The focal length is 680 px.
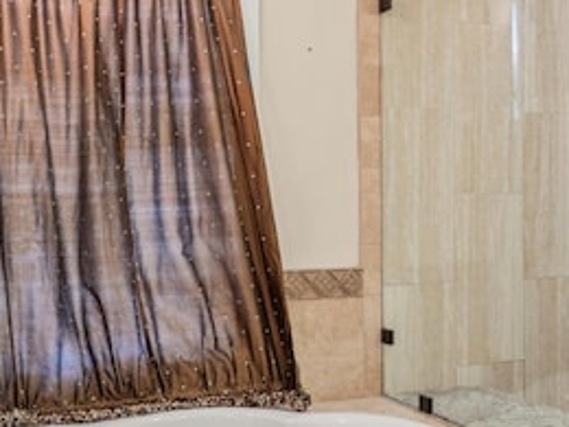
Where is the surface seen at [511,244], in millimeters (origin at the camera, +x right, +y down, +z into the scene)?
(728, 116, 2522)

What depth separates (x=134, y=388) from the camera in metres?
2.02

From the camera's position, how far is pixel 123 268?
6.68ft

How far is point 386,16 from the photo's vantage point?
2.67 meters

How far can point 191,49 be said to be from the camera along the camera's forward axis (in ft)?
7.23

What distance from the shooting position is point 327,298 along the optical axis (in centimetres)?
251

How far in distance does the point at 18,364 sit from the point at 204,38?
1183mm

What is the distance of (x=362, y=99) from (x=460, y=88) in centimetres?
32

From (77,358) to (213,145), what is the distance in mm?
804

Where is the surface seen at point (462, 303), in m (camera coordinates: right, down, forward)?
(0.60, 0.33, 2.58)

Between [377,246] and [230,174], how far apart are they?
0.70 m

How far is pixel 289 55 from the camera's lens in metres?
2.47

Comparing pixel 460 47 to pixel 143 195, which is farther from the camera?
pixel 460 47

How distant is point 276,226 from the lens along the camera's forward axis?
2417 mm

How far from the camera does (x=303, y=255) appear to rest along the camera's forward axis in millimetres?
2483

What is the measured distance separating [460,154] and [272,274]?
805 millimetres

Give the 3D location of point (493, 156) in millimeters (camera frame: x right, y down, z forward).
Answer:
(672, -180, 2551)

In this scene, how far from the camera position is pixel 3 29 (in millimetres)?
1902

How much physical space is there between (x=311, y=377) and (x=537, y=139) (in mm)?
1077

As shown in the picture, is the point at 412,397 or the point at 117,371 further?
the point at 412,397

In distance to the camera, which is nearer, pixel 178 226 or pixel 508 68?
pixel 178 226
